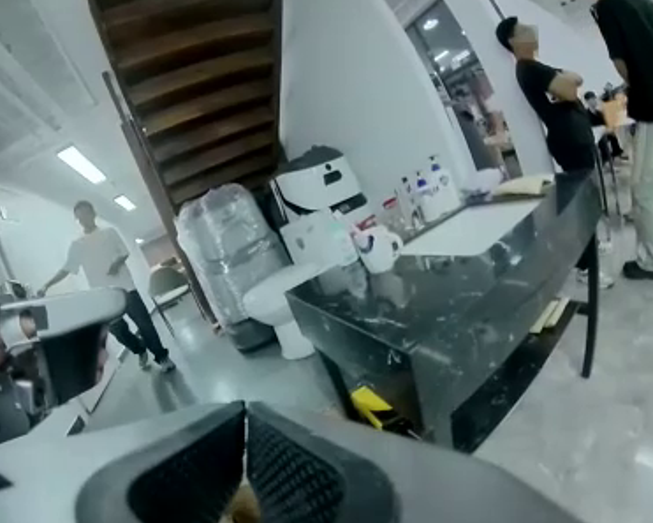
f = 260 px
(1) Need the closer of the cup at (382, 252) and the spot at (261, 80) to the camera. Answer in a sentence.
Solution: That would be the cup at (382, 252).
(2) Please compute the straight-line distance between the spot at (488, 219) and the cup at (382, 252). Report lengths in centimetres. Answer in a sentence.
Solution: The distance is about 37 cm.
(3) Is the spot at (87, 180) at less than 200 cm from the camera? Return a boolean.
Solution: false
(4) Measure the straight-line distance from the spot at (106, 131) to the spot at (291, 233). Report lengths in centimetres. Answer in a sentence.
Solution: The distance is about 228 cm.
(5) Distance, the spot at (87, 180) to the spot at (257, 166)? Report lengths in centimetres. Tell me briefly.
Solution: About 237 cm, straight-line.
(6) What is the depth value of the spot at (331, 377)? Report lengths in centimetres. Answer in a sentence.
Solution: Its depth is about 84 cm.
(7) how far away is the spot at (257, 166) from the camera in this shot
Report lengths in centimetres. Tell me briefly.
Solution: 265 cm.
